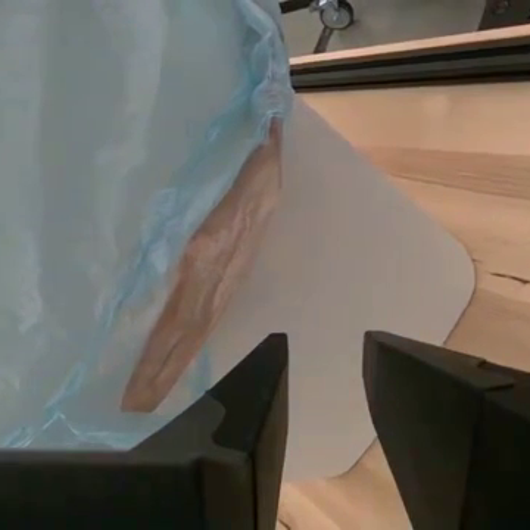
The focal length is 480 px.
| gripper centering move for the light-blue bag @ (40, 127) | 7 centimetres to the left and 5 centimetres up |
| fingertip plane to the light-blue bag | 3 centimetres |
